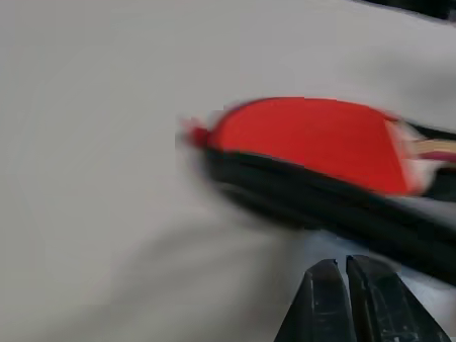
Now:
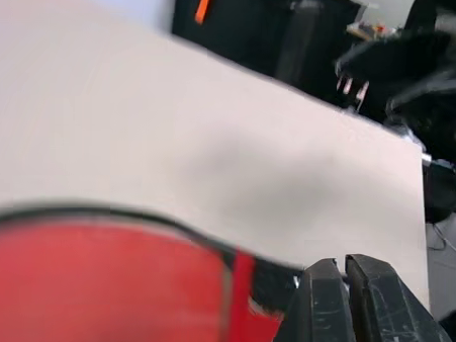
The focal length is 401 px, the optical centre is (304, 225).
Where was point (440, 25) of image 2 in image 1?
out of view
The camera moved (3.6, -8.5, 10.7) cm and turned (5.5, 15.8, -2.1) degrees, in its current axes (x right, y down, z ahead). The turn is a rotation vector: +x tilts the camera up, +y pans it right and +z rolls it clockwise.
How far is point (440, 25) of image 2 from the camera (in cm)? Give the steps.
In image 1: out of view, so can't triangulate
Estimated depth ≈ 22.1 cm
